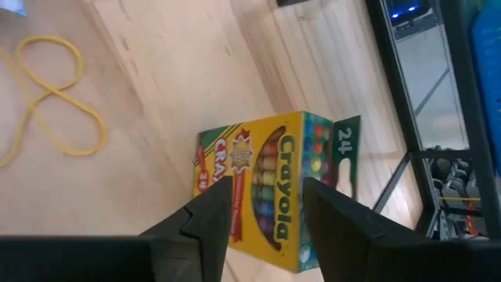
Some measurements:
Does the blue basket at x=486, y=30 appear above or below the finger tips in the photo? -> Above.
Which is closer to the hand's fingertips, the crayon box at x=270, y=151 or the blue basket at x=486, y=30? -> The crayon box.
